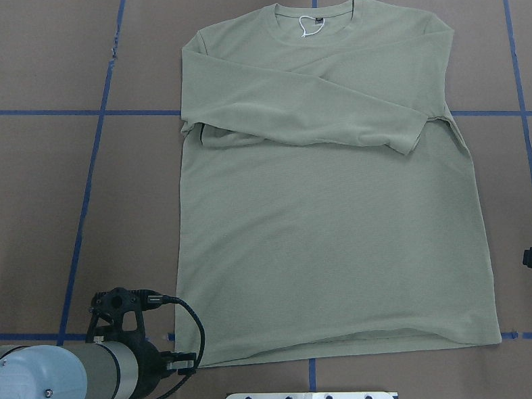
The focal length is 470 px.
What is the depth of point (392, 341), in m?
0.756
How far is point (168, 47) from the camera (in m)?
0.945
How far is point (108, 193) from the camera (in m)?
0.833
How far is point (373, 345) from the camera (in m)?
0.750
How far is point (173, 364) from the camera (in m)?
0.624
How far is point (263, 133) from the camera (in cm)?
86.2
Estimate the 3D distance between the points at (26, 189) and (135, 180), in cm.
19.0
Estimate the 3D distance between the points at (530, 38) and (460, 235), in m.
0.453
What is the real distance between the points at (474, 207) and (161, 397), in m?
0.590
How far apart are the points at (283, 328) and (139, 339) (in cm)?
25.2
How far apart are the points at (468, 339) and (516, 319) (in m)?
0.088
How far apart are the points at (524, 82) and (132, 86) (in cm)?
76.7
